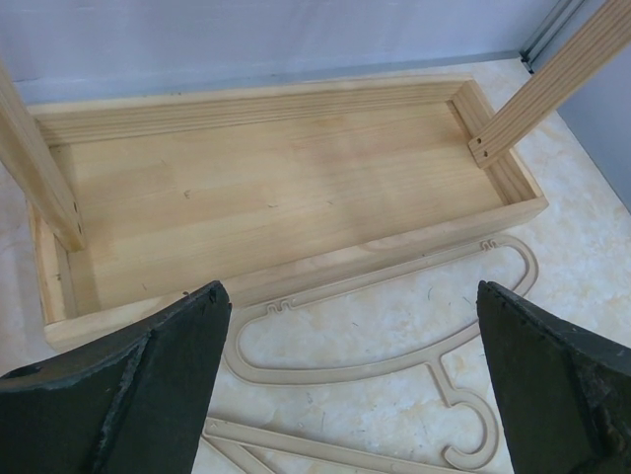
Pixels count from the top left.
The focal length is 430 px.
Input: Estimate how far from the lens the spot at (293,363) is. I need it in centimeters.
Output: 43 cm, roughly.
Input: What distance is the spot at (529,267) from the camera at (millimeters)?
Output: Estimated at 549 mm.
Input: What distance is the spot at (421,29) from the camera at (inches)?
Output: Depth: 26 in.
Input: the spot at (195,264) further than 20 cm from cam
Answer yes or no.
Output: Yes.
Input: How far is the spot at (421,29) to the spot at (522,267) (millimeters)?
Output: Best guess: 396 mm.
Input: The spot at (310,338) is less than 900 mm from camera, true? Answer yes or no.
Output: Yes.
